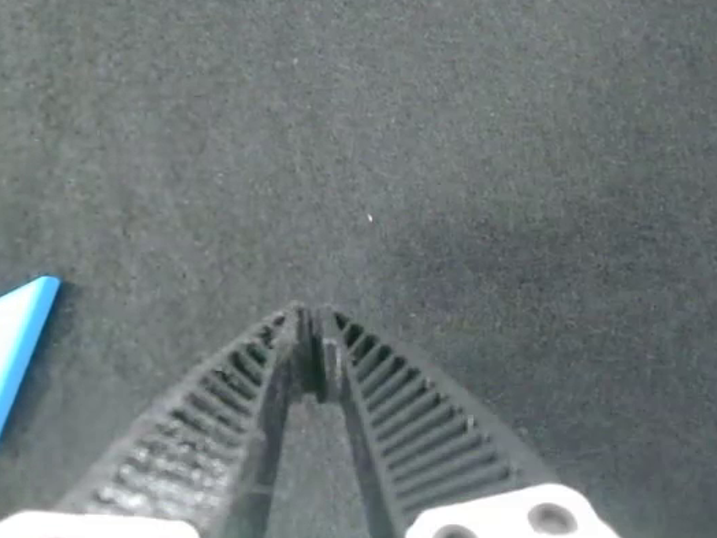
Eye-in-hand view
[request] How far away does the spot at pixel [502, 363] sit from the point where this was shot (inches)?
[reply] About 6.3 inches.
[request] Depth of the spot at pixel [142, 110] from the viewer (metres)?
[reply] About 0.173 metres.
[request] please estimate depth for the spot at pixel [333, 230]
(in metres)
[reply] About 0.166 metres.
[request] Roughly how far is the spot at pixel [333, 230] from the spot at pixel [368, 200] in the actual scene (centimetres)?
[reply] About 1.3 centimetres.
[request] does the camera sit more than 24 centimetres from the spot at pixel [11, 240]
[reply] No.
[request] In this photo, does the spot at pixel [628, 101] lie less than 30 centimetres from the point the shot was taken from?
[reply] Yes.
